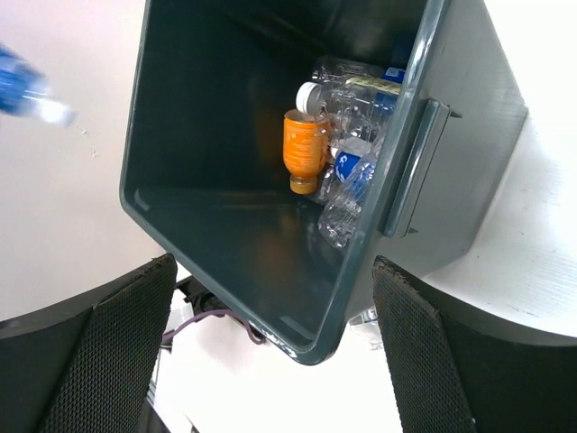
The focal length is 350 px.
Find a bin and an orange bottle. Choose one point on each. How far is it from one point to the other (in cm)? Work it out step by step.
Bin: at (223, 67), depth ≈ 41.9 cm
Orange bottle: at (305, 144), depth ≈ 47.5 cm
Difference in the image plane ≈ 12.9 cm
Depth difference = 47.5 - 41.9 = 5.6 cm
Distance = sqrt(difference in the image plane^2 + depth difference^2) = sqrt(12.9^2 + 5.6^2) = 14.1 cm
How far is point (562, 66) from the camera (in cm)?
39.6
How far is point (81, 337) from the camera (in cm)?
8.2
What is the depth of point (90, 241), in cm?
84.3
